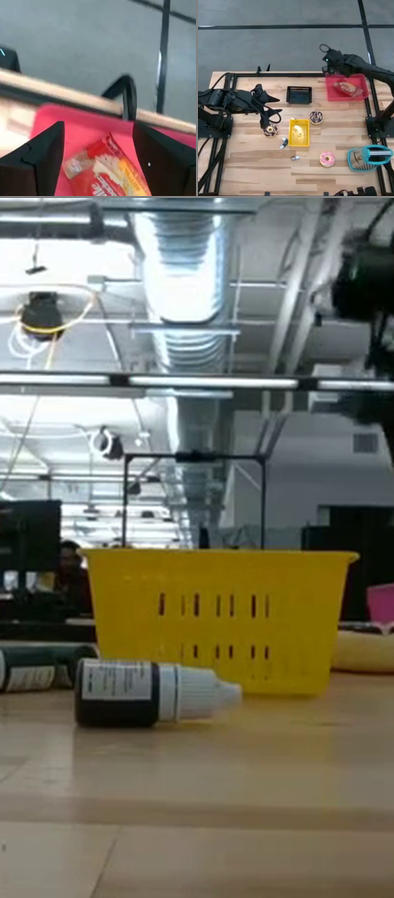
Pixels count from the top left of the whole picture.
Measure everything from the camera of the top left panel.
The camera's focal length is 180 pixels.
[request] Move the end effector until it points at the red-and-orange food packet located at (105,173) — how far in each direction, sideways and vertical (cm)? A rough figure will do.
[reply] 2 right and 15 down
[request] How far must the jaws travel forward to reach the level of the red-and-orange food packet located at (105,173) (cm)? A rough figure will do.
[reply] 12
